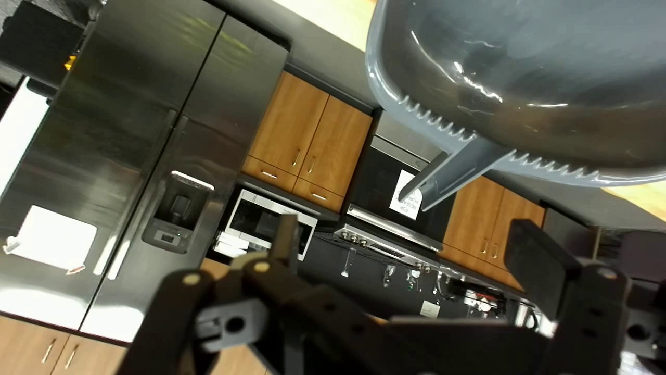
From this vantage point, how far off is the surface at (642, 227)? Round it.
283 cm
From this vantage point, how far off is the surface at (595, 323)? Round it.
9 cm
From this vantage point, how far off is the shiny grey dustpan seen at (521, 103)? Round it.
26 cm
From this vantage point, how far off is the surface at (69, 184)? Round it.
160 cm
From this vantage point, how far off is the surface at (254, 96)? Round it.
201 cm
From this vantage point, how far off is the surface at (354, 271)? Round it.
272 cm
